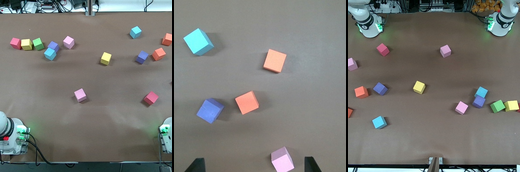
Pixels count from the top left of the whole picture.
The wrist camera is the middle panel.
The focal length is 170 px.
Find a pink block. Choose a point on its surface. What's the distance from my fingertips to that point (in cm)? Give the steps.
Where the fingertips would meet: pixel (255, 159), depth ~ 16.4 cm
Pink block: pixel (282, 160), depth ~ 58.3 cm
Forward = object depth - fingertip depth = 58.3 - 16.4 = 41.9 cm
Right of the fingertips ~ 6.7 cm
Down from the fingertips ~ 15.8 cm
Distance = sqrt(forward**2 + right**2 + down**2) = sqrt(41.9**2 + 6.7**2 + 15.8**2) = 45.3 cm
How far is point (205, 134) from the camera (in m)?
0.635
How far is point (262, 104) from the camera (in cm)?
62.3
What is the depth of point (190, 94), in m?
0.616
